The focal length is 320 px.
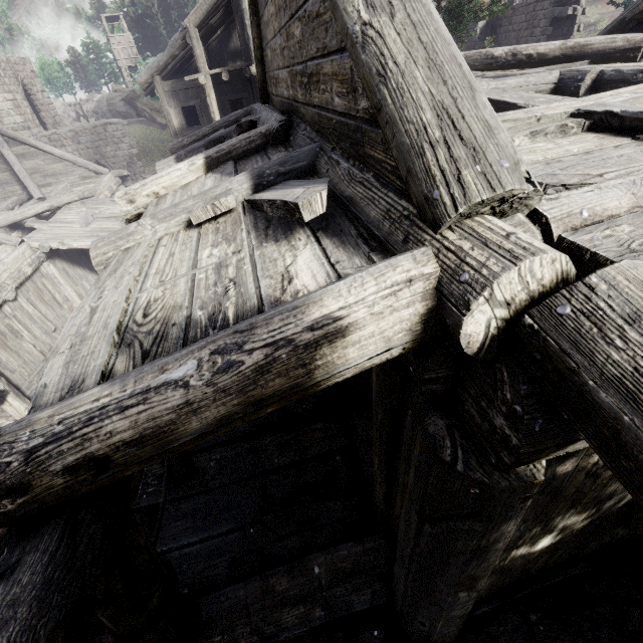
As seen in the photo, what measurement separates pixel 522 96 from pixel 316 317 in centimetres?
450

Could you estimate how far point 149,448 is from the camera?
4.31ft

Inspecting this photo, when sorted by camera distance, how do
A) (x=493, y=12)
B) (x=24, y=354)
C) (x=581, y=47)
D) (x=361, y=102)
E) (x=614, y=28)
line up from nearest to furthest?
1. (x=361, y=102)
2. (x=581, y=47)
3. (x=614, y=28)
4. (x=24, y=354)
5. (x=493, y=12)

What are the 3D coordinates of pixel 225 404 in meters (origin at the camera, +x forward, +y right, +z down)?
(1.29, -0.39, 0.33)

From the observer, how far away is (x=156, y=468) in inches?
161

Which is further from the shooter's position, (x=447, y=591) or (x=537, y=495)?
(x=447, y=591)

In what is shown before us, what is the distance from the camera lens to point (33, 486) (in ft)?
4.19

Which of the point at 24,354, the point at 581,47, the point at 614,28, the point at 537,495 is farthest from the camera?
the point at 24,354

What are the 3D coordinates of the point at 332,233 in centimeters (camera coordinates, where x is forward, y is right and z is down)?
(201, 7, -55)

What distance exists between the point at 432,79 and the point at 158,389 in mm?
1694

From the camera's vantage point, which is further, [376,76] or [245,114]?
[245,114]

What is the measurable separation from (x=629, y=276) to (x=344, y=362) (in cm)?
94

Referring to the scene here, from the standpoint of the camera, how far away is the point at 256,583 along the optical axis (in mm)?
2955

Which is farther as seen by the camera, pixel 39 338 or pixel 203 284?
pixel 39 338

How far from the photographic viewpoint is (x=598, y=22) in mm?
32375

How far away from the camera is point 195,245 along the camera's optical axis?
8.43ft

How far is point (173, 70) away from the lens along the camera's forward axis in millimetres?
17031

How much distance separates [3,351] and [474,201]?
13426mm

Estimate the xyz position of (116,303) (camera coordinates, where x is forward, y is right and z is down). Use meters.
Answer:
(2.12, -1.36, -0.12)

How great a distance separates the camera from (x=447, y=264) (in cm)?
124

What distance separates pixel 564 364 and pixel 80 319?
2.58 meters

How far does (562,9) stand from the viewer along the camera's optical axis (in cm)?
2097

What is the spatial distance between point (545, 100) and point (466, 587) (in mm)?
4657
